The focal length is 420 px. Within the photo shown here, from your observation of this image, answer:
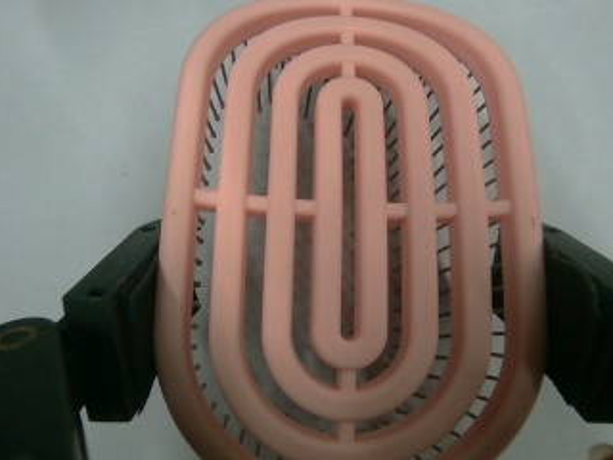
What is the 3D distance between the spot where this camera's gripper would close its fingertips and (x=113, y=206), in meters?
0.064

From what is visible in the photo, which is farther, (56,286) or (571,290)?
(56,286)

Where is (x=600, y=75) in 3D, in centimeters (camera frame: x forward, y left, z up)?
(13.0, -9.3, 4.9)

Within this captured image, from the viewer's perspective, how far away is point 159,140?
12.1 cm

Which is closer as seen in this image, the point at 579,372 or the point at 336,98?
the point at 579,372

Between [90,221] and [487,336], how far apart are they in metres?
0.103

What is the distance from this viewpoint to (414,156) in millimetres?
87

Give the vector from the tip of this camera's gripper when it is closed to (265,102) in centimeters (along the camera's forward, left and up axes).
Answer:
(1.0, 2.1, 4.4)

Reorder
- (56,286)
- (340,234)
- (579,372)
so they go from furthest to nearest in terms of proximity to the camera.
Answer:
(56,286), (340,234), (579,372)

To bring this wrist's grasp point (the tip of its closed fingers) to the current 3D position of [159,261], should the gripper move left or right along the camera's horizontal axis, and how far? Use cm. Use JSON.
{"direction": "left", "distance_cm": 3.5}

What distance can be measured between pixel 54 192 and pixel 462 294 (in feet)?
0.360

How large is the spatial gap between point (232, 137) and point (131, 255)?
0.030 meters

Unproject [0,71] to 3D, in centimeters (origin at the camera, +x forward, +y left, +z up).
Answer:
(12.4, 9.2, 4.7)

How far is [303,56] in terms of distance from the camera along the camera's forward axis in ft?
0.310

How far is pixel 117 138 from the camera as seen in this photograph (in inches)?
4.76

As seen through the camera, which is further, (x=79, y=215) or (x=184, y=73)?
(x=79, y=215)

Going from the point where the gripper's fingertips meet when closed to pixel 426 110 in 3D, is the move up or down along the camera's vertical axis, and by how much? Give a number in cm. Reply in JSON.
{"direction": "up", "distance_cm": 3.2}

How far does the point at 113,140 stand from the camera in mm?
121

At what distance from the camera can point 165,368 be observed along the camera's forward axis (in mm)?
70

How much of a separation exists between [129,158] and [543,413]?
5.20 inches

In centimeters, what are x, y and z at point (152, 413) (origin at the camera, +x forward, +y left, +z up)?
(10.5, 3.9, -4.6)

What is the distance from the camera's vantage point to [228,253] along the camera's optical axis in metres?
0.076

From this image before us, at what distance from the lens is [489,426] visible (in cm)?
7.0

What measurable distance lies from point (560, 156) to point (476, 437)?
0.091 meters

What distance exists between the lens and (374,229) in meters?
0.084

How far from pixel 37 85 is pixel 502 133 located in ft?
0.423

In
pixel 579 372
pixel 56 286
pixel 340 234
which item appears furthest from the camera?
pixel 56 286
